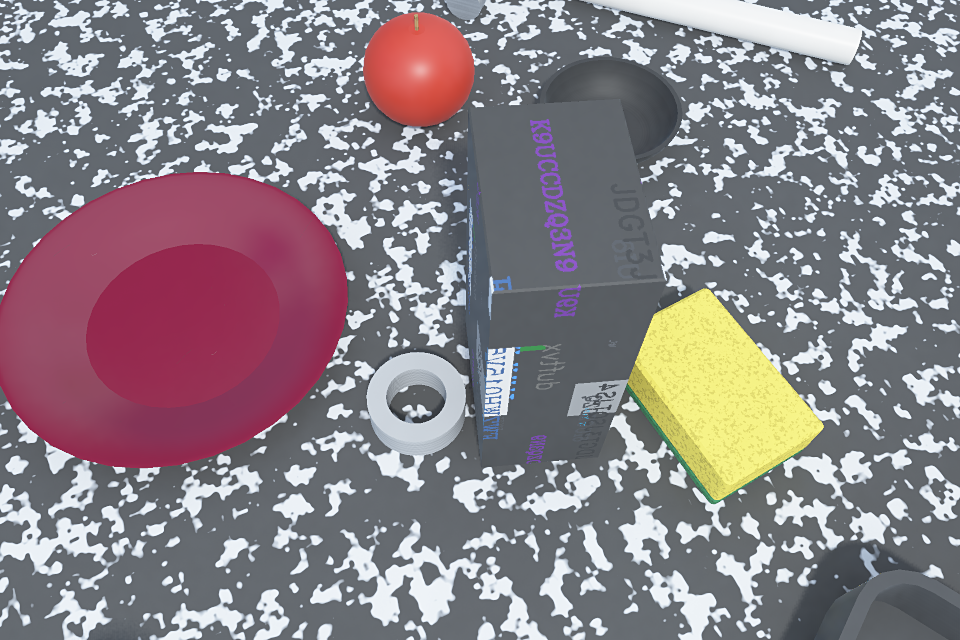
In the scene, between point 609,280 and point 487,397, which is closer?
point 609,280

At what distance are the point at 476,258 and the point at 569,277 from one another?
69mm

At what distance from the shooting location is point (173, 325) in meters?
0.475

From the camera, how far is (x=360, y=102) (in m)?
0.573

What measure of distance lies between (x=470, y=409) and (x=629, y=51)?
30.9cm

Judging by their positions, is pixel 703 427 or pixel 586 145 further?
pixel 703 427

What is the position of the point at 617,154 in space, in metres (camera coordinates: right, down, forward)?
(0.054, -0.065, 0.324)

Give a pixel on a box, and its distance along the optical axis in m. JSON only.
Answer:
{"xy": [554, 276], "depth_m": 0.294}

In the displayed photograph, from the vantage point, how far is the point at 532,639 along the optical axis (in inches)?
15.58

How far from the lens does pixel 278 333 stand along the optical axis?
0.473 metres

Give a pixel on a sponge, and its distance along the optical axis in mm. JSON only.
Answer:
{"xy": [717, 397], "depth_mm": 426}

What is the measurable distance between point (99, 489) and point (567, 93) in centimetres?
37.8

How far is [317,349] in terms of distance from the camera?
17.82 inches

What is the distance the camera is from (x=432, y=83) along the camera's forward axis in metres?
0.512

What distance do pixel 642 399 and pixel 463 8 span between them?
0.332 m

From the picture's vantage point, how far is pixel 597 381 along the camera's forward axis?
0.361m

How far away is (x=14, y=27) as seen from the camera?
60.4cm

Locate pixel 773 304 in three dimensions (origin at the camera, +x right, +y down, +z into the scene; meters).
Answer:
(0.176, -0.009, 0.495)

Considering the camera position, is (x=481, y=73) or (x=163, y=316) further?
(x=481, y=73)
